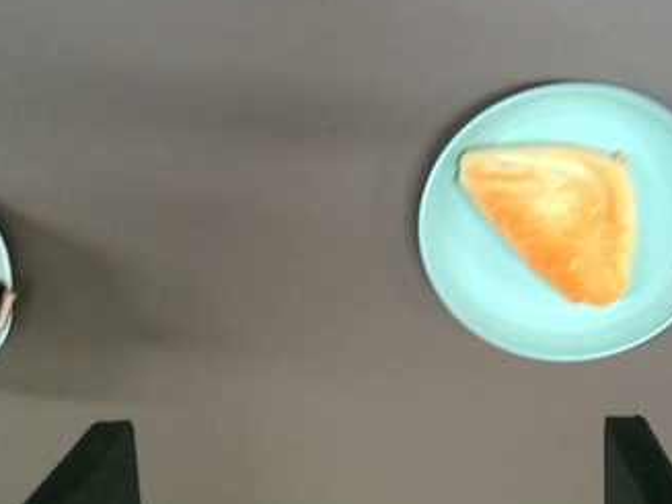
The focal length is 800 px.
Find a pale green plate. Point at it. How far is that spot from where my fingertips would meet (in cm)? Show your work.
Where the fingertips would meet: at (378, 412), depth ~ 15.5 cm
Pale green plate: at (504, 303), depth ~ 56.0 cm
Ahead = object depth - fingertip depth = 56.0 - 15.5 = 40.5 cm
Right of the fingertips ~ 6.3 cm
Down from the fingertips ~ 6.2 cm
Total distance = sqrt(ahead**2 + right**2 + down**2) = sqrt(40.5**2 + 6.3**2 + 6.2**2) = 41.5 cm
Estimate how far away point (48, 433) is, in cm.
62.8
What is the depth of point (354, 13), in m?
0.51
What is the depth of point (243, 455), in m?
0.62
